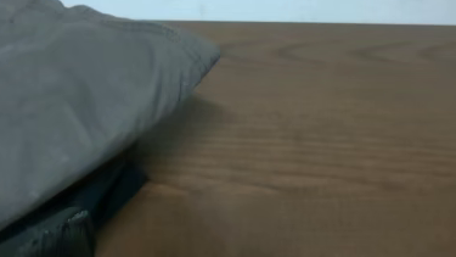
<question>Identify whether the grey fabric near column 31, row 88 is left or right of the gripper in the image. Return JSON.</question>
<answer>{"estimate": "left"}</answer>
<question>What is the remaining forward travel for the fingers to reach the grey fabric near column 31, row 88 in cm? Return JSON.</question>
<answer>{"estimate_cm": 14.7}</answer>
